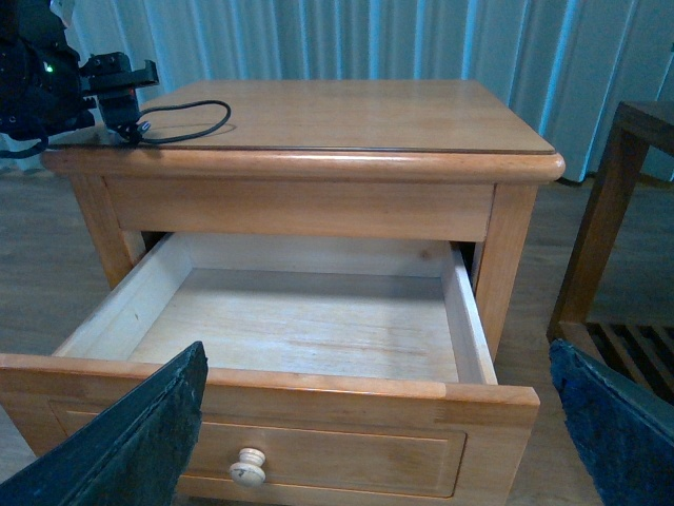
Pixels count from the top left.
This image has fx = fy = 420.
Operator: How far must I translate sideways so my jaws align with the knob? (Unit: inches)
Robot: 2.7 inches left
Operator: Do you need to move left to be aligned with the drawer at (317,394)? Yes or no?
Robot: Yes
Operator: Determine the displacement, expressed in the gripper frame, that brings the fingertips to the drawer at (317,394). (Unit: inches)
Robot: 0.8 inches left, 5.2 inches down, 4.1 inches forward
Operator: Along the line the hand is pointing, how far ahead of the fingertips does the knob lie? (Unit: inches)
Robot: Approximately 3.6 inches
